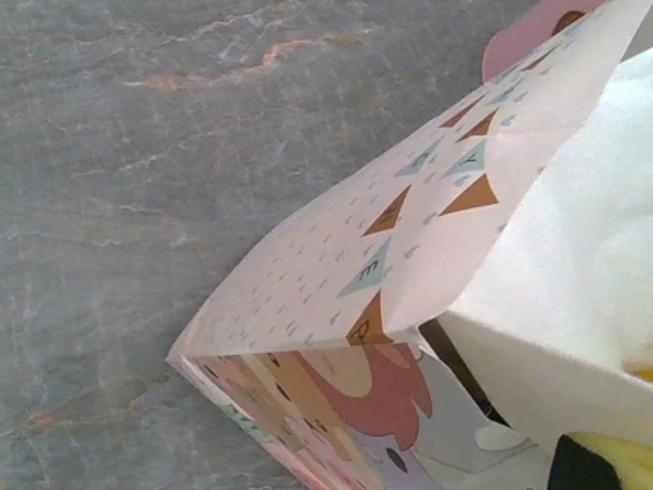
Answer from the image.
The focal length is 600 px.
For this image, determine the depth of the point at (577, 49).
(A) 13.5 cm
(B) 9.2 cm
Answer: (A) 13.5 cm
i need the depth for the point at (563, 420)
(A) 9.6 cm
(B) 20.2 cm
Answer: (A) 9.6 cm
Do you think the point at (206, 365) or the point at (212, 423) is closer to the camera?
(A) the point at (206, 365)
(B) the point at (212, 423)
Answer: (A) the point at (206, 365)
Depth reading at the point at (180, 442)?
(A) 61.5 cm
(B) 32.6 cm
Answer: (B) 32.6 cm
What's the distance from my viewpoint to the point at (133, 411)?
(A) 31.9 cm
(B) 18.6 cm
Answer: (A) 31.9 cm
